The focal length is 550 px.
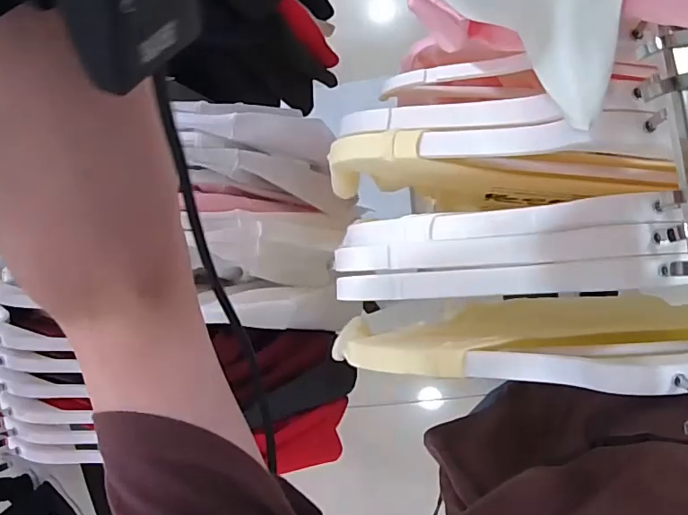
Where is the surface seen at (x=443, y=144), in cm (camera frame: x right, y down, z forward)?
(7.1, -8.3, 39.3)

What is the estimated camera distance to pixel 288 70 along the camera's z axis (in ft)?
2.74

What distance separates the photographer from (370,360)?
446 millimetres

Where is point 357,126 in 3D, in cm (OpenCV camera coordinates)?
(0.9, -11.1, 46.5)

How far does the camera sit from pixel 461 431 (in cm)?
59.5

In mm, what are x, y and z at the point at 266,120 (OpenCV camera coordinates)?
(-87, -140, 568)

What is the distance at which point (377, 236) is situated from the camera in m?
0.44

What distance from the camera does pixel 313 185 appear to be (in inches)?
25.15

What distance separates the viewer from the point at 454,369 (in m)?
0.39

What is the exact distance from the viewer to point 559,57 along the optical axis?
238 millimetres

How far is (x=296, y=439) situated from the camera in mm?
629

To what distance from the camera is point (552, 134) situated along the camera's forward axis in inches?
12.86
